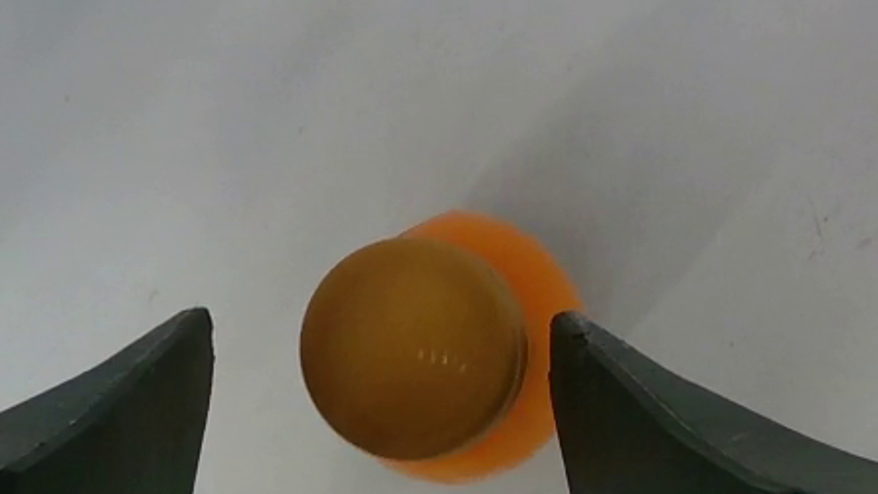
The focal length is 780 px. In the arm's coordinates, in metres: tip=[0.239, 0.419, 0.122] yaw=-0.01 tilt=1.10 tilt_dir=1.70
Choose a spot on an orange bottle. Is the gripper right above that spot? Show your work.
Orange bottle: at (426, 340)
Going straight down, the gripper lands at: (378, 329)
Offset right in the picture ≈ 0.013 m
Offset up in the picture ≈ -0.004 m
Picture right, in the arm's axes = (cos(yaw), sin(yaw)) = (cos(-0.01), sin(-0.01)) = (1.000, -0.010)
Picture up, in the arm's axes = (-sin(yaw), cos(yaw)) = (0.010, 1.000)
Move = offset right × picture right + offset up × picture up = 0.013 × (1.000, -0.010) + (-0.004) × (0.010, 1.000) = (0.013, -0.004) m
Target = tip + move = (0.239, 0.419) + (0.013, -0.004) = (0.252, 0.415) m
Distance to move = √(0.013² + (-0.004)²) = 0.014 m
Lined up (within 0.02 m)? 0.014 < 0.02, so yes
